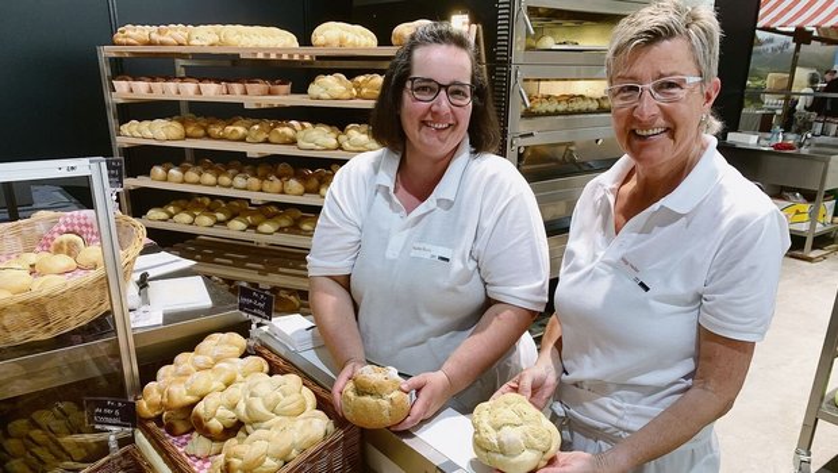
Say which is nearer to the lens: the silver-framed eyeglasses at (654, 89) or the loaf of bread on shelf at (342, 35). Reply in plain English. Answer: That's the silver-framed eyeglasses.
